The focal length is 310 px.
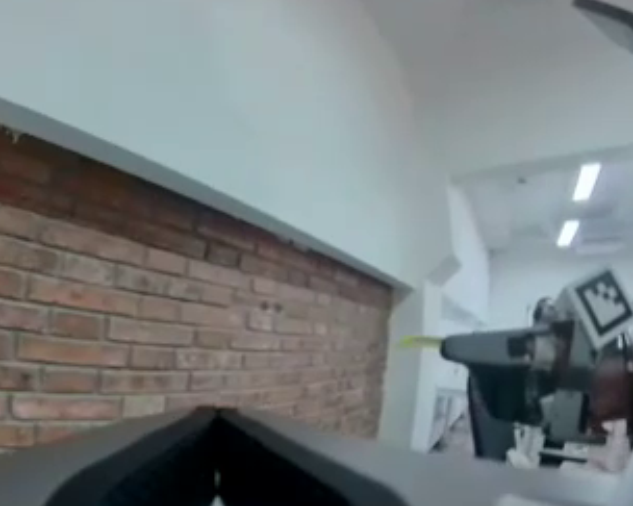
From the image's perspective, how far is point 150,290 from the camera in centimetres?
62.6

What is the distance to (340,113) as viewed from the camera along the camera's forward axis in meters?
1.206

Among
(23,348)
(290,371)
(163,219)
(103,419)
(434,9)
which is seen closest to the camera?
(23,348)

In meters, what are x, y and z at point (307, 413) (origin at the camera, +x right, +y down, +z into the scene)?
(-0.011, 0.592, 1.115)

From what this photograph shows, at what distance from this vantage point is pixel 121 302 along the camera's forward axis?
56.3 cm

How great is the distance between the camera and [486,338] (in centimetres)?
30.2

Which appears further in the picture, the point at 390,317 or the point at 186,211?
the point at 390,317

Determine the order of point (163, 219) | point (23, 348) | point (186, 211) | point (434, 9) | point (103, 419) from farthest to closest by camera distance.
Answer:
point (434, 9), point (186, 211), point (163, 219), point (103, 419), point (23, 348)

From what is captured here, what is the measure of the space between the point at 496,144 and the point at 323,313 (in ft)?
5.062

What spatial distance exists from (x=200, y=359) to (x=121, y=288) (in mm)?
282

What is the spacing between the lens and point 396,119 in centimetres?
185.4

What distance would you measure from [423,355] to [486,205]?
337.2 centimetres

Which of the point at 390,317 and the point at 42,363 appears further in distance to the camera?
the point at 390,317

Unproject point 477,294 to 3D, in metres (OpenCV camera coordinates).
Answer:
(2.251, 0.554, 4.423)

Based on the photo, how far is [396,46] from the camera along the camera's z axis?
2.152 m

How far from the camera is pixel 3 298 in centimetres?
36.2

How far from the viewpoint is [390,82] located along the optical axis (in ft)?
6.225

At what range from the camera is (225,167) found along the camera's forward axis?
0.672m

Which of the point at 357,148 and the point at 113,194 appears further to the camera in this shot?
the point at 357,148

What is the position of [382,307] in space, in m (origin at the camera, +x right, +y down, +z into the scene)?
(0.360, 0.289, 1.761)

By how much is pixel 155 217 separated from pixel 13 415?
0.511 m

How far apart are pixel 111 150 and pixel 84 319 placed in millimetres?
335

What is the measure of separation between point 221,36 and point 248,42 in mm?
109
